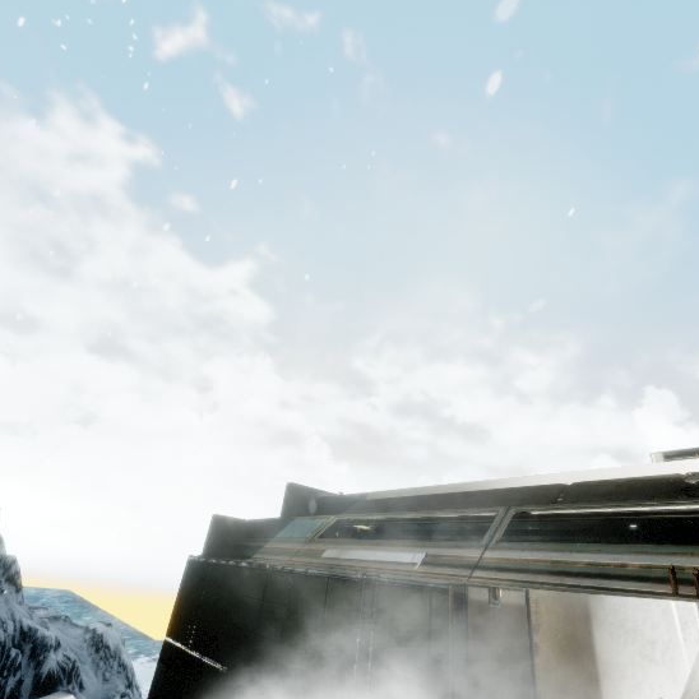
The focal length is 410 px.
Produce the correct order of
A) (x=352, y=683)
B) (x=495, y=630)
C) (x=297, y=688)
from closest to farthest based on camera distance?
(x=495, y=630), (x=352, y=683), (x=297, y=688)

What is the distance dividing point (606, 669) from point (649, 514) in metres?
2.59

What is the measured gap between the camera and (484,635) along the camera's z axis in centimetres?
385

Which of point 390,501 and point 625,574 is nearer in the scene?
point 625,574

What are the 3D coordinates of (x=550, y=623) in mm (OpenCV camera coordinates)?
(1538, 2101, 3061)

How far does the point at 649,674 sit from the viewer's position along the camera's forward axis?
2335mm

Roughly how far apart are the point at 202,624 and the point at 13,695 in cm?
482

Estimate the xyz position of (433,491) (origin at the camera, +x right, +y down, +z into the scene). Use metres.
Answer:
(1.79, 3.05, 8.58)

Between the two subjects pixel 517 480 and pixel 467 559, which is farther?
pixel 517 480

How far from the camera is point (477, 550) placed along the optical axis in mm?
4622

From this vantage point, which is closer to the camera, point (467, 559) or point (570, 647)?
point (570, 647)

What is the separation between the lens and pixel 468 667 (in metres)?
3.86

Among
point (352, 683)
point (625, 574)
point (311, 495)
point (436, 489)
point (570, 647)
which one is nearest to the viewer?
point (570, 647)

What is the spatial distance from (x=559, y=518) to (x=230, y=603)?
554 cm

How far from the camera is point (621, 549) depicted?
11.8 ft

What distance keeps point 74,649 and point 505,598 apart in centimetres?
1354

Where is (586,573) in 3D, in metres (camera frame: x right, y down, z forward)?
(2.12, 2.01, 3.56)

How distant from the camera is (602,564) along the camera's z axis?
11.7 ft

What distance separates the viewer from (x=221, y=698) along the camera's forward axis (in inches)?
245

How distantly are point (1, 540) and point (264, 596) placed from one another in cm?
932

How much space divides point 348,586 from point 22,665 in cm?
920

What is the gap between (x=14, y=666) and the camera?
8.98 m

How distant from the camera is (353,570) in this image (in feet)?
17.8
